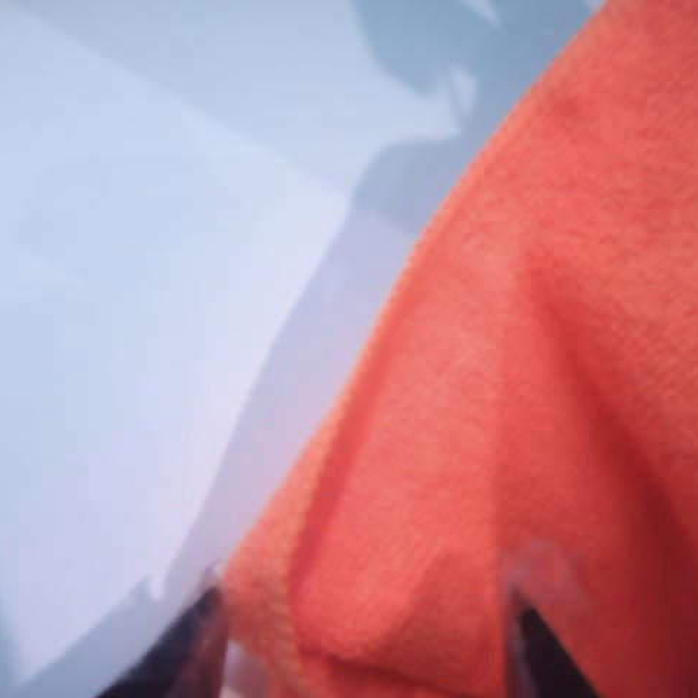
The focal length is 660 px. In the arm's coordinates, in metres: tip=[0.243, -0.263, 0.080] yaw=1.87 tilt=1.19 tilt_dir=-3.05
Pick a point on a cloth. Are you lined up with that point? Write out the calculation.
Cloth: pixel (615, 374)
Where the gripper would land, going straight down: (312, 644)
Error right in the picture: about 0.040 m
Error up in the picture: about 0.044 m
Picture right, in the arm's axes = (cos(yaw), sin(yaw)) = (cos(1.87), sin(1.87)) = (-0.295, 0.956)
Picture up, in the arm's axes = (-sin(yaw), cos(yaw)) = (-0.956, -0.295)
Move = error right * picture right + error up * picture up = 0.040 * (-0.295, 0.956) + 0.044 * (-0.956, -0.295) = (-0.054, 0.025) m
New position = tip + move = (0.243, -0.263) + (-0.054, 0.025) = (0.189, -0.238) m
Distance to move = sqrt((-0.054)^2 + 0.025^2) = 0.060 m
Lined up (within 0.02 m)? 0.060 >= 0.02, so no
